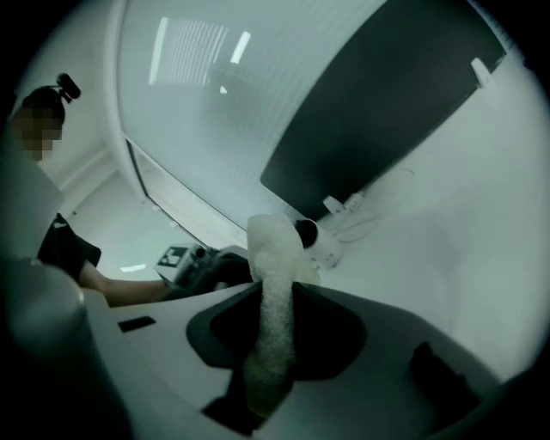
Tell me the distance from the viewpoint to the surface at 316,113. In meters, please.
approximately 0.229 m

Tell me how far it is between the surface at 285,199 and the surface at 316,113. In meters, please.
approximately 0.263 m

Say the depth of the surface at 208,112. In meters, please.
approximately 0.343 m

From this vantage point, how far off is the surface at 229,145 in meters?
approximately 0.417 m

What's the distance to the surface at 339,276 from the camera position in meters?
approximately 0.224 m

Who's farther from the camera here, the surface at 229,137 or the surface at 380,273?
the surface at 229,137

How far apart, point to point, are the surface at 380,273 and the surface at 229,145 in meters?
approximately 0.539 m

